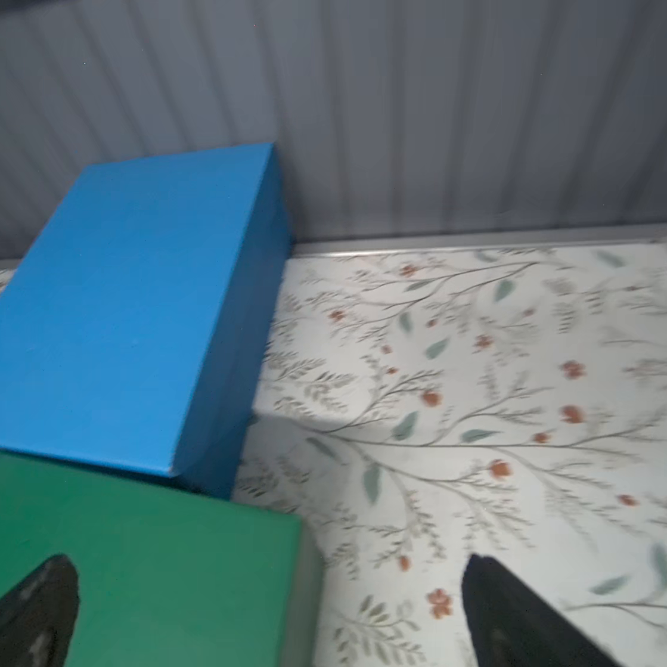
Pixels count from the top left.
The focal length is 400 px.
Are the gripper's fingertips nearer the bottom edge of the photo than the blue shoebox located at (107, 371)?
Yes.

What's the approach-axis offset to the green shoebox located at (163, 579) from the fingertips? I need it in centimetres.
8.5

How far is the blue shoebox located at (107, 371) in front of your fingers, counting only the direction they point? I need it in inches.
8.4

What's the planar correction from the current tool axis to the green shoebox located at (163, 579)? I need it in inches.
2.5 left; 4.7 down

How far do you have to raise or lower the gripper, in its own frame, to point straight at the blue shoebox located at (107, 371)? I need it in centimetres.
6.6 down

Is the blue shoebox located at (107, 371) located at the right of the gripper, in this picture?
No.

